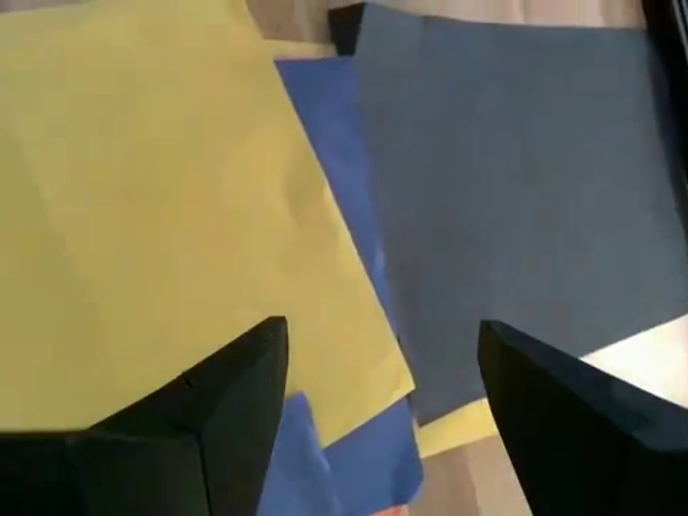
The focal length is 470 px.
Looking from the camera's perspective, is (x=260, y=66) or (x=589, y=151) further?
(x=589, y=151)

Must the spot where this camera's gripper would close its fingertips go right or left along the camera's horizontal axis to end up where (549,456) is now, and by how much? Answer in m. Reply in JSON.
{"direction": "right", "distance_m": 0.024}

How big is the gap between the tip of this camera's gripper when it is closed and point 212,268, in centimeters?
12.5

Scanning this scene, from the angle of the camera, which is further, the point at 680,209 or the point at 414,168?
the point at 680,209

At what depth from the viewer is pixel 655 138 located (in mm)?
364

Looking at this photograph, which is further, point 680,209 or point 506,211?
point 680,209

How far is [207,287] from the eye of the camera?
8.24 inches

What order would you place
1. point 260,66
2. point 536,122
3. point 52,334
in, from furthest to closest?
point 536,122 → point 260,66 → point 52,334

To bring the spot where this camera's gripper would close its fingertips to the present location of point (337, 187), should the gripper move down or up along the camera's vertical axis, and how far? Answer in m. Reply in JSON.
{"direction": "up", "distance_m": 0.056}

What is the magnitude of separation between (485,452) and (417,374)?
63mm

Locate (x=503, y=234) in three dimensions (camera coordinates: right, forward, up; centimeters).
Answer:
(9.9, 28.7, 1.5)

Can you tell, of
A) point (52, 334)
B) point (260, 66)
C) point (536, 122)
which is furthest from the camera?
point (536, 122)

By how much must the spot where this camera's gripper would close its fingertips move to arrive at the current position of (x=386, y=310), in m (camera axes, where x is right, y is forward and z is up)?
(0.012, 0.135, -0.008)

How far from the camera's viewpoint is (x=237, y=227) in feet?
0.716

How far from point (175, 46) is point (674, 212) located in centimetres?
37.3

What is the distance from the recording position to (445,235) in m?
0.268

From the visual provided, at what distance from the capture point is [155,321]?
199 millimetres

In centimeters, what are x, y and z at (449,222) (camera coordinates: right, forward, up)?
(6.1, 27.1, 2.0)

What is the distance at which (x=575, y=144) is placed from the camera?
325 mm

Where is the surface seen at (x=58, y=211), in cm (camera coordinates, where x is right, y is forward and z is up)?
(-11.8, 19.0, 1.9)

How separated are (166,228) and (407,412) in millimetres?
150

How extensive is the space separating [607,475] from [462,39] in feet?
0.951

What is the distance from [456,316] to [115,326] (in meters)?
0.174

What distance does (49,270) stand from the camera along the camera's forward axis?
186 millimetres

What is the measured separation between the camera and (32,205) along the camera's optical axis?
0.187m

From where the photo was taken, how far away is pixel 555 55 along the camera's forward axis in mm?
329

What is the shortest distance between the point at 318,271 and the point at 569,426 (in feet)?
0.552
